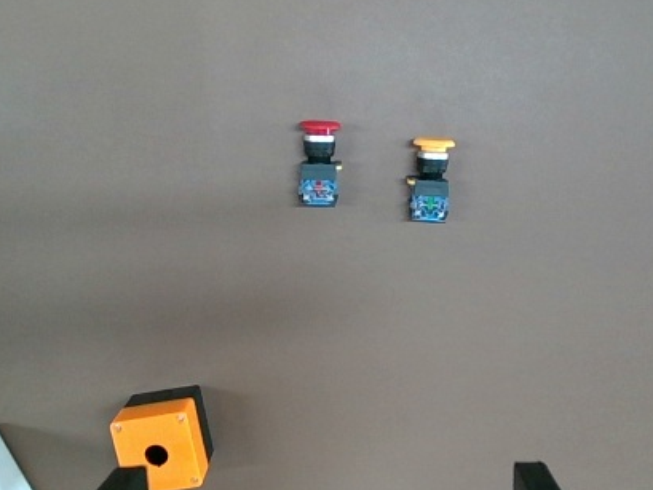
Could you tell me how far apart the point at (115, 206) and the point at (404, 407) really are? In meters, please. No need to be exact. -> 0.35 m
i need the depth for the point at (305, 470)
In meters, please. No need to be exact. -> 0.65 m
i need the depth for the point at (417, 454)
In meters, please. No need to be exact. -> 0.65 m
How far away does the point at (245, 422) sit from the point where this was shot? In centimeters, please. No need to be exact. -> 64 cm
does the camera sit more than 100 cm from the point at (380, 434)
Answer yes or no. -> no
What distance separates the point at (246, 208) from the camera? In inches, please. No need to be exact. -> 24 in
